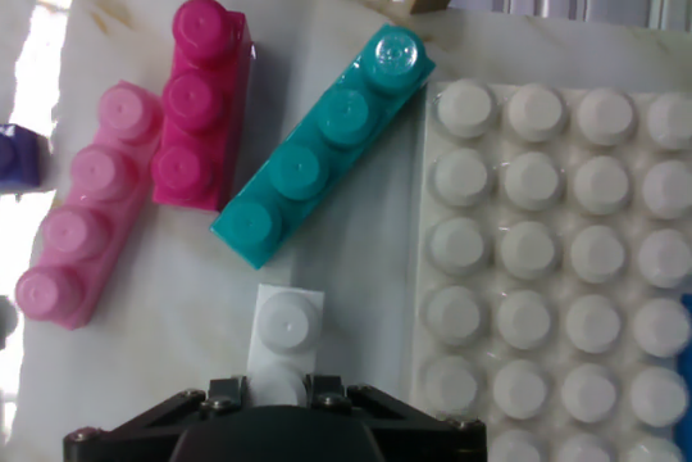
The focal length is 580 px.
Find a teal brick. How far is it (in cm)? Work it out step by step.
Location: (323, 145)
Edge pixels: (235, 250), (417, 38)
Size in pixels = sqrt((417 - 235)^2 + (250 - 38)^2) = 279 px
Physical size: about 12.1 cm
Distance = focal length * physical size / size in pixels = 580 * 12.1 / 279 = 25.2 cm
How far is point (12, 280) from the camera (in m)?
0.313
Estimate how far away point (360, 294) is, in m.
0.306
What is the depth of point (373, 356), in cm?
30.5
